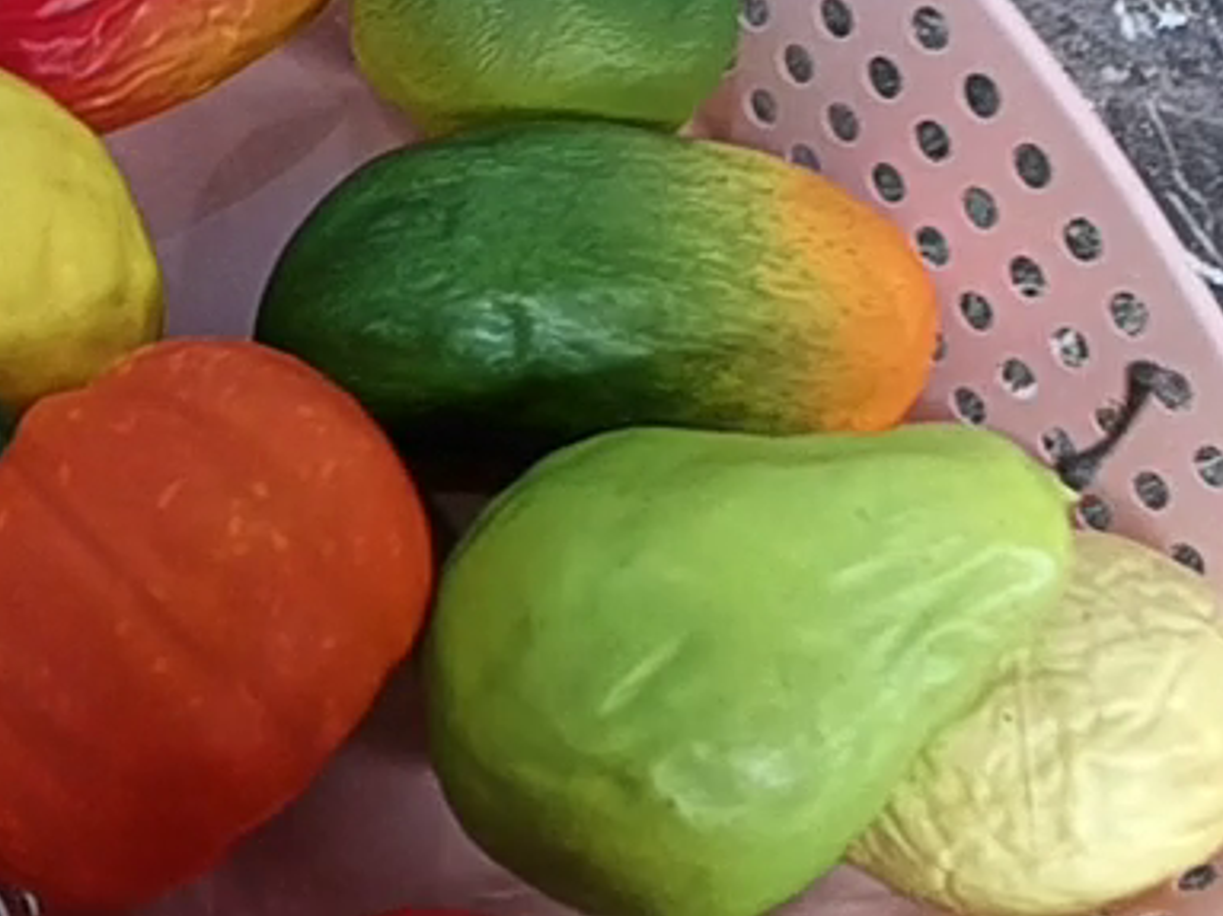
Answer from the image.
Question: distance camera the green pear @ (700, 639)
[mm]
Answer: Estimated at 124 mm.

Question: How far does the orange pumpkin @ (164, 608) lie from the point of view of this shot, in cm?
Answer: 11.4 cm.

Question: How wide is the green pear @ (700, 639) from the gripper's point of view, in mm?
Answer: Somewhere near 74 mm.

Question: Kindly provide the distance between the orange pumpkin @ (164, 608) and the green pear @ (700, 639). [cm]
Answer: About 6.0 cm.

